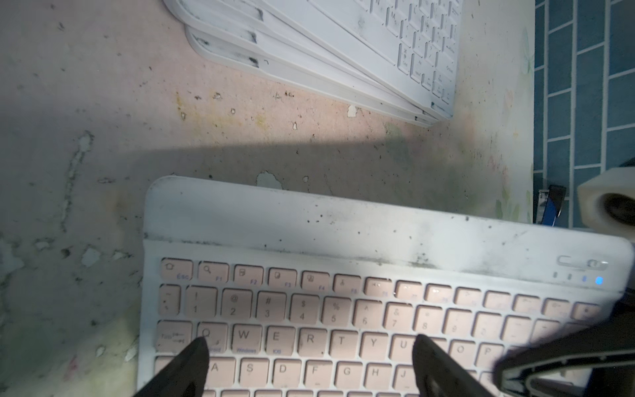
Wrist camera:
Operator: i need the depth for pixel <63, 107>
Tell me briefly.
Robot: About 9.3 centimetres from the camera.
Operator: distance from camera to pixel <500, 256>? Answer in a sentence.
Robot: Pixel <500, 256> sits about 11.5 centimetres away.
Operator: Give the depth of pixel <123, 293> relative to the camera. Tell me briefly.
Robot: 10.6 centimetres or so.
